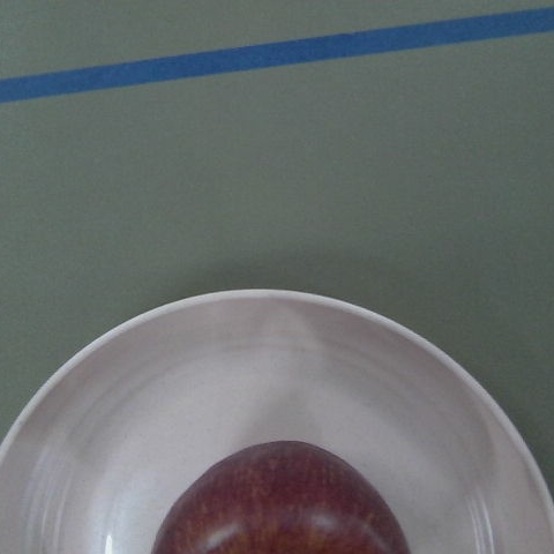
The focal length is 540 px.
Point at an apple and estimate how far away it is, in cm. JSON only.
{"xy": [281, 508], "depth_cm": 14.1}
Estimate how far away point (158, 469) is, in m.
0.206
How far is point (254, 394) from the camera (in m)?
0.206
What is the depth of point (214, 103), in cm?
21.9
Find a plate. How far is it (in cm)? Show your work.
Location: (130, 416)
Opposite edges: (15, 421), (508, 421)
Span in pixels = 508 - 15 = 493 px
Actual span ≈ 16.9 cm
Distance from the camera = focal length × actual span / span in pixels = 540 × 16.9 / 493 = 18.5 cm
